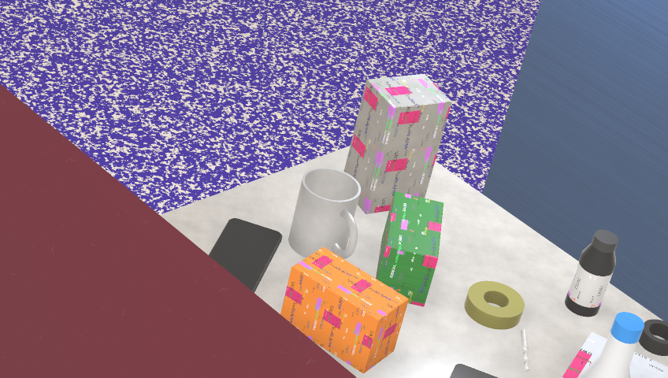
The phone at (246,250) has a depth from the camera of 6.5 ft.
Along the camera's viewing axis, the spot at pixel (417,99) is 6.8 ft out.
From the viewpoint of this photo, the spot at pixel (303,313) is 6.2 ft away.
Of the spot at pixel (158,158) and the spot at pixel (378,147), the one nearer the lens is the spot at pixel (378,147).
Measured from the camera, the closer of the spot at pixel (322,199) and the spot at pixel (176,199) is the spot at pixel (322,199).
The range from the camera to the spot at pixel (352,189) is 6.6 ft.
The depth of the mug at (325,213) is 6.5 ft.
